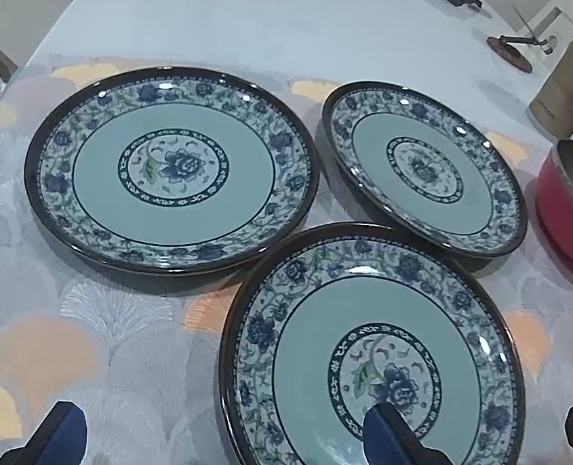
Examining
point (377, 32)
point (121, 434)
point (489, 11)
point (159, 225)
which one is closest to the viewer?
point (121, 434)

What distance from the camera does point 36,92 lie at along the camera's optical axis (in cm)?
26.3

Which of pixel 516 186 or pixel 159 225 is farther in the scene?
pixel 516 186

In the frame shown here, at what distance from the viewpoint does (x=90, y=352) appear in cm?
17.2

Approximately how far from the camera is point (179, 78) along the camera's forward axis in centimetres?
28.4

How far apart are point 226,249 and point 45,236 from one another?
0.330 feet

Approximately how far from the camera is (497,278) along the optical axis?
269 mm

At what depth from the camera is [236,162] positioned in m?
0.26

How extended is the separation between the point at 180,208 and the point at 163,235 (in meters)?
0.02

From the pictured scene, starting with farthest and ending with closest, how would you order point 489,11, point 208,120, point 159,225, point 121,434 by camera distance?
point 489,11, point 208,120, point 159,225, point 121,434

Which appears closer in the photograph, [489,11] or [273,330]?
[273,330]

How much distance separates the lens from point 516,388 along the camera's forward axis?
204mm

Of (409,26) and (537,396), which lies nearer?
(537,396)

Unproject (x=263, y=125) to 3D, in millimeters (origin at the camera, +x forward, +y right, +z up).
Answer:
(278, -14, 73)

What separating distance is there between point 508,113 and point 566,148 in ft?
0.55

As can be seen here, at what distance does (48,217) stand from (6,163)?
72mm

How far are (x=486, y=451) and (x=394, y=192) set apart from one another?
0.17 metres

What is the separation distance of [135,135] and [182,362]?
153mm

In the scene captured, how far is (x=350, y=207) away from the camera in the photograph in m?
0.27

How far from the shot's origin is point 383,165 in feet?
0.95

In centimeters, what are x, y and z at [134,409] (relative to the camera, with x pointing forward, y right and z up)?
(16.3, -6.6, -7.7)

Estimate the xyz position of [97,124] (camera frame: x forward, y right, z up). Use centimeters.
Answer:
(25.2, -12.2, 7.6)

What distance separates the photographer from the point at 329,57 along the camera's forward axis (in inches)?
15.76
